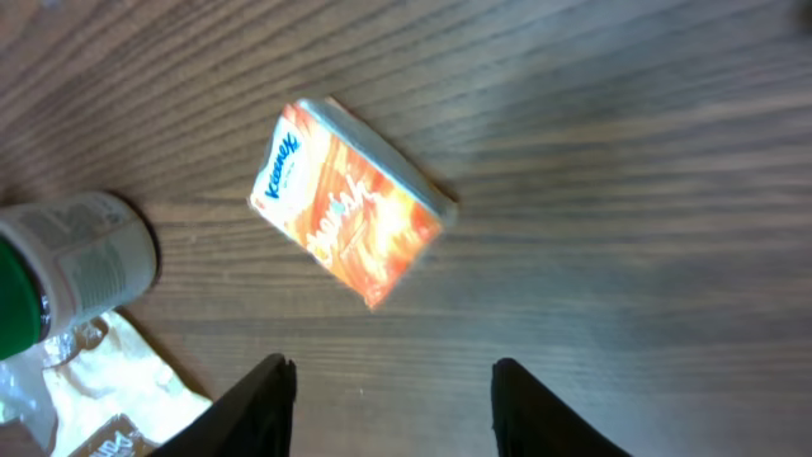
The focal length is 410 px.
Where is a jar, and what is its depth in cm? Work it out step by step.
Pixel: (78, 245)
Edges: (58, 199), (81, 322)
Span in the image = √((81 − 58)² + (322 − 199)²) = 125 px
True span ≈ 6.3 cm
Depth = focal length × true span ÷ span in the image = 410 × 6.3 ÷ 125 = 20.7 cm
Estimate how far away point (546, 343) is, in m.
0.177
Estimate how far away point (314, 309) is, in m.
0.213
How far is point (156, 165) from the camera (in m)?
0.220
